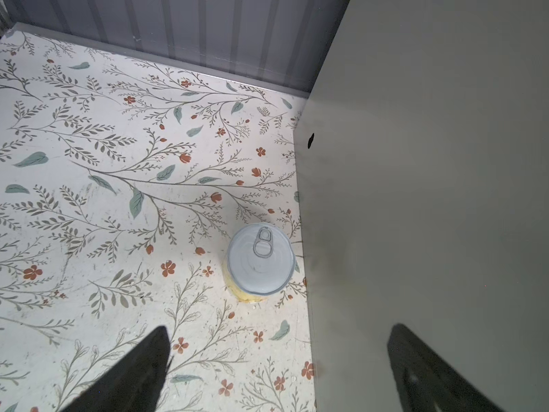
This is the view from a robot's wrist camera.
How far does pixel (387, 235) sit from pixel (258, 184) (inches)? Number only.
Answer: 8.7
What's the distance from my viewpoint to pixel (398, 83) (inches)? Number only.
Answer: 6.6
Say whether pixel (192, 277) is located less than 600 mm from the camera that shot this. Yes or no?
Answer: yes
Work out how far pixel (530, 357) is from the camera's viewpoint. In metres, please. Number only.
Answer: 0.088
